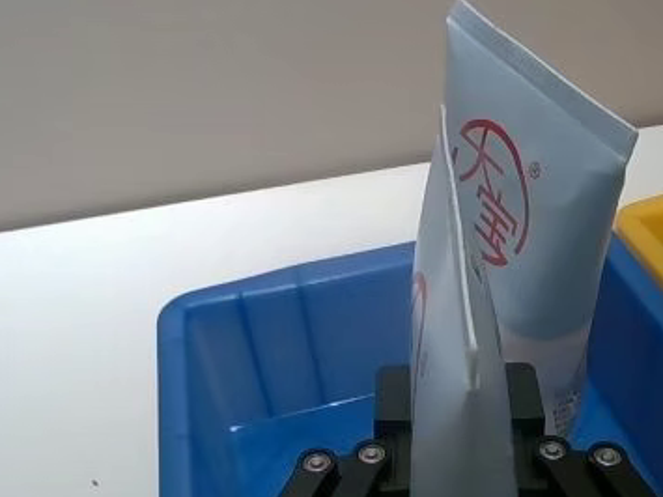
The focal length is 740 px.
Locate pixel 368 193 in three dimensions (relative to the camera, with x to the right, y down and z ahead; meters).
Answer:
(0.024, -0.034, 0.461)

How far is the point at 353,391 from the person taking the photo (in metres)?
0.314

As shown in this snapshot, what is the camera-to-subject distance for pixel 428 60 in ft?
1.486

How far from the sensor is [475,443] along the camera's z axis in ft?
0.420

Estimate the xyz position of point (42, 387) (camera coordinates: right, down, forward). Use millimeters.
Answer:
(-130, 64, 348)

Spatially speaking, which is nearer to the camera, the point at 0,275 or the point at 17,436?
the point at 17,436

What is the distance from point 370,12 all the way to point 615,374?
0.257 meters

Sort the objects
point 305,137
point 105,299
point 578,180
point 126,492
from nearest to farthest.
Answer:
point 578,180
point 126,492
point 105,299
point 305,137

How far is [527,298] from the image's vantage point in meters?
0.178

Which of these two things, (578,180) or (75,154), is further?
(75,154)

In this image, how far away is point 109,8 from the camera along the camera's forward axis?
0.404 metres

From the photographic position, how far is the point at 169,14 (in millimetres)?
411

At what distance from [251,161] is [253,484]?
0.234 m

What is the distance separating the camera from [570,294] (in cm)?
17.2

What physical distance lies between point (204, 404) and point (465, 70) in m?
0.155

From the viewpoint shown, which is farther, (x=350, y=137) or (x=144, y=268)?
(x=350, y=137)

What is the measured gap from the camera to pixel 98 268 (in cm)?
41.7

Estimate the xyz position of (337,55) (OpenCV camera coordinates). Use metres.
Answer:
(0.005, -0.112, 0.441)

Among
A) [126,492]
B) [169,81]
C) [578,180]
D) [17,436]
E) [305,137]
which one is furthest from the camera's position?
[305,137]

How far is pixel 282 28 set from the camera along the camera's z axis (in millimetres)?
426

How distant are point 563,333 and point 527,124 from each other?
5.3 cm

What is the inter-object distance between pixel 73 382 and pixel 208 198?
0.163m

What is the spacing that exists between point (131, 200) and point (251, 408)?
0.206 m
